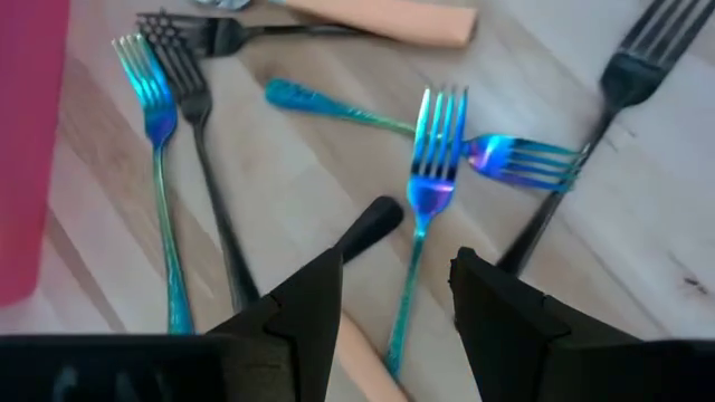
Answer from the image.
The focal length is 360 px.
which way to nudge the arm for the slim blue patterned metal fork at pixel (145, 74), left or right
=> Confirmed: left.
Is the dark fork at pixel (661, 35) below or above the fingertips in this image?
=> In the image, the dark fork at pixel (661, 35) is above the fingertips.
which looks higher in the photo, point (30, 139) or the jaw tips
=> In the photo, point (30, 139) appears higher than the jaw tips.
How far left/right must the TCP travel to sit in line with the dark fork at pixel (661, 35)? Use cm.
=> About 13.9 cm right.
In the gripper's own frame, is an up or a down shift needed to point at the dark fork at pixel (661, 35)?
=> Go up.
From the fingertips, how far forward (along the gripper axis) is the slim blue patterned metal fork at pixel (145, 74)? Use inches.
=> About 6.5 in, forward only.
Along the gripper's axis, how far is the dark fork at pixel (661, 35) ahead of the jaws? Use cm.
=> About 9.9 cm along the axis.
